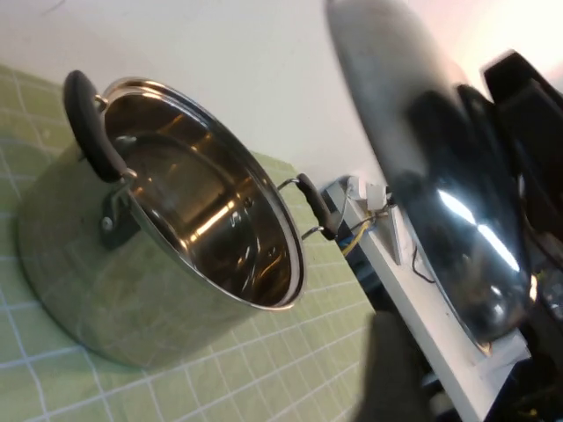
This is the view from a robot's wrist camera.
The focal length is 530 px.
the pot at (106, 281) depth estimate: 0.381 m
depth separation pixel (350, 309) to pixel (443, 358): 0.158 m
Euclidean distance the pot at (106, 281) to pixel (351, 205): 0.842 m
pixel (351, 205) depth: 1.171 m
